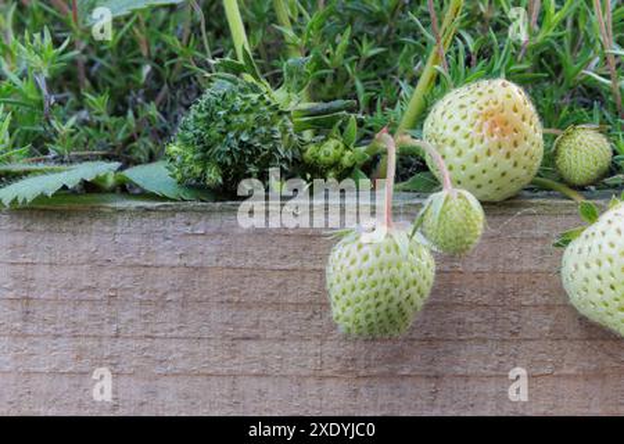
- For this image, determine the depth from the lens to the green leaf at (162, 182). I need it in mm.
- 377 mm or so.
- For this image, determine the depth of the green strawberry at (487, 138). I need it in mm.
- 344 mm or so.
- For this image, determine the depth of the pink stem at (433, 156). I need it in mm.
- 340 mm or so.
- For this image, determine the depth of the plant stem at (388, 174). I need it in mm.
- 334 mm or so.
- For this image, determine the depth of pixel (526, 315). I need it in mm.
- 369 mm or so.
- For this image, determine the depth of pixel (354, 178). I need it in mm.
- 379 mm or so.
